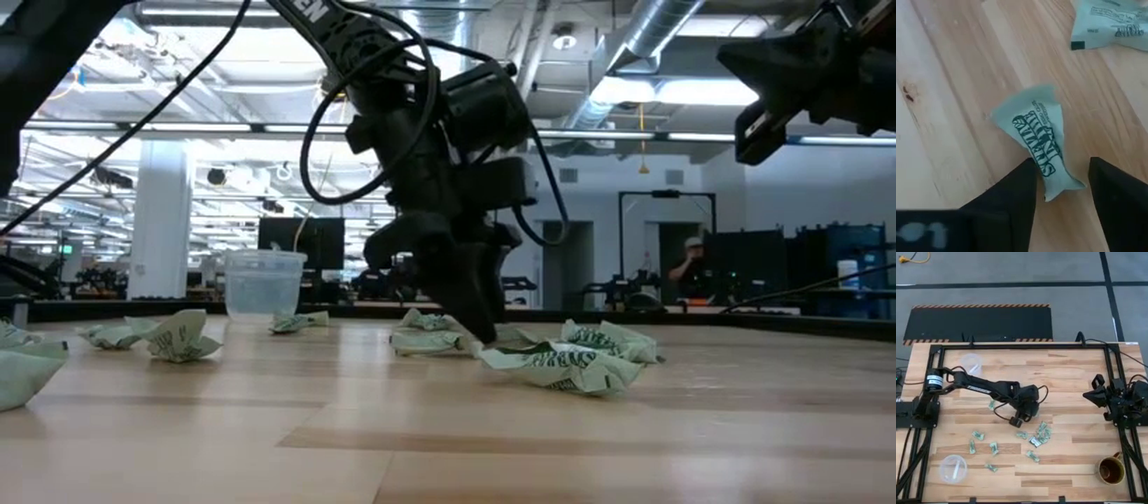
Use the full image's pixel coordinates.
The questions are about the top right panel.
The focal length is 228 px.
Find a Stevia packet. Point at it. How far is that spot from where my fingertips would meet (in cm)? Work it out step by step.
Where the fingertips would meet: pixel (1065, 168), depth ≈ 11.0 cm
Stevia packet: pixel (1039, 140), depth ≈ 10.1 cm
Forward = object depth - fingertip depth = 10.1 - 11.0 = -0.9 cm
Right of the fingertips ≈ -1.3 cm
Down from the fingertips ≈ -1.4 cm
Straight-line distance = √(forward² + right² + down²) = √((-0.9)² + (-1.3)² + (-1.4)²) = 2.1 cm
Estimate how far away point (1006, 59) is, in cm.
11.9
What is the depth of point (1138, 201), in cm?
6.4
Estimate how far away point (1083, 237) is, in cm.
10.5
